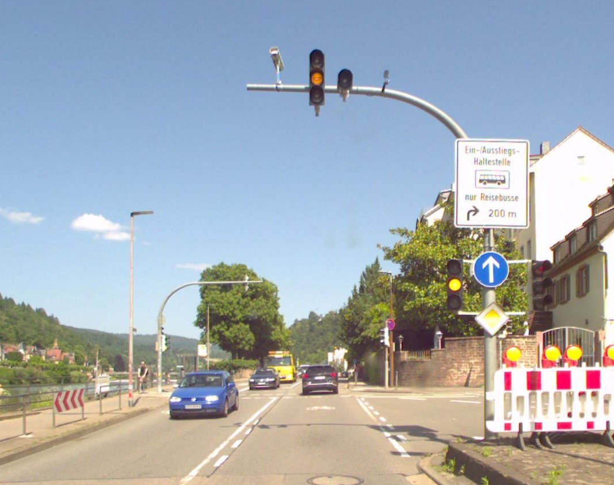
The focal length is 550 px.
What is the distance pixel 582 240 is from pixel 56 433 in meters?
30.8

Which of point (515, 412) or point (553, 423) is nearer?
point (553, 423)

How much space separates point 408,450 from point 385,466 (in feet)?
4.92

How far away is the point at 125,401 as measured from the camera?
69.8 feet

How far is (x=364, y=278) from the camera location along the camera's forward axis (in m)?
56.1

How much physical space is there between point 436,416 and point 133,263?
12.6 meters

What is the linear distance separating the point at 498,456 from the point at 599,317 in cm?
2480

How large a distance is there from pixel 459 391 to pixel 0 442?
18357 millimetres

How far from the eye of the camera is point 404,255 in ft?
103

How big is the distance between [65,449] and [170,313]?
21.6 m

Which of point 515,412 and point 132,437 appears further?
point 515,412

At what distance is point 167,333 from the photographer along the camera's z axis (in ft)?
102

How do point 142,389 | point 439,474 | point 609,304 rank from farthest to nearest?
point 142,389
point 609,304
point 439,474

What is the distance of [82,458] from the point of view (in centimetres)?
905

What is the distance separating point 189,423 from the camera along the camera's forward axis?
14.0 m

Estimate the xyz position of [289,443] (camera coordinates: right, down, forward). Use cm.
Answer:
(-35, 377, 1015)

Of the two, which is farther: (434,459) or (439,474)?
(434,459)

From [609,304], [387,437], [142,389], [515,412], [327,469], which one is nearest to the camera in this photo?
[327,469]

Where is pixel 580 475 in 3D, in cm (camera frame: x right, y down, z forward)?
(272, 224, 511)

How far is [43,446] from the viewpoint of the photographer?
34.9 ft

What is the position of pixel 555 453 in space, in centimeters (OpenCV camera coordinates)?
(304, 250, 636)

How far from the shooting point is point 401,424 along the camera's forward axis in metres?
12.8

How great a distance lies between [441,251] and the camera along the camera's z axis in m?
31.5
